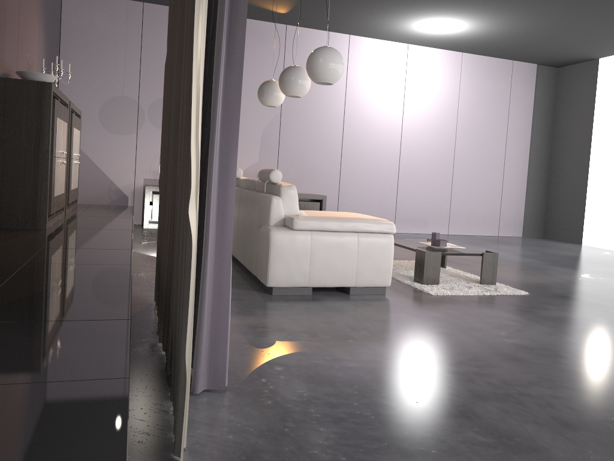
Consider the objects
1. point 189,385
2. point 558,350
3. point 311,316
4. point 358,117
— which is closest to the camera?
point 189,385

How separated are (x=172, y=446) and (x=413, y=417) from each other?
0.83 m

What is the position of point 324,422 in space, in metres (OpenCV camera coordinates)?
(0.06, 0.73, 1.78)

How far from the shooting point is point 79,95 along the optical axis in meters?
6.97

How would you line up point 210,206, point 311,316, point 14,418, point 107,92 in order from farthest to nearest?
point 107,92 > point 311,316 > point 210,206 > point 14,418

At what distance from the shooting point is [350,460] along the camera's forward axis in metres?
1.55

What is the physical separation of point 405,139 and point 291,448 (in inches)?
287

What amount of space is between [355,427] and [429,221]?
23.7 ft

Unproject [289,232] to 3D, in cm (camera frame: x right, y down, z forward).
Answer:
(-12, 19, 359)

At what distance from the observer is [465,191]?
29.2ft

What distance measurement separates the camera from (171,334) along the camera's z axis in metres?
2.08

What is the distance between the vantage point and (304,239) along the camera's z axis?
3605mm

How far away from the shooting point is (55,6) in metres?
6.39

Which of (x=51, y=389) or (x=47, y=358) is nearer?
(x=51, y=389)

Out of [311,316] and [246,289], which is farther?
[246,289]

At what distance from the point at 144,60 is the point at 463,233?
18.7 feet

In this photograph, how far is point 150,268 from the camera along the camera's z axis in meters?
4.25

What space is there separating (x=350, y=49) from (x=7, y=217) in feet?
18.6

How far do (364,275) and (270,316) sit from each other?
930 mm

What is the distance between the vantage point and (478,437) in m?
1.75

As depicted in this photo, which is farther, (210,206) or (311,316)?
(311,316)

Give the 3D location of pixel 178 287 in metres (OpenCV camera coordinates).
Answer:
(-0.41, 0.27, 1.70)

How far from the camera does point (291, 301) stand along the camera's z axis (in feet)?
11.4
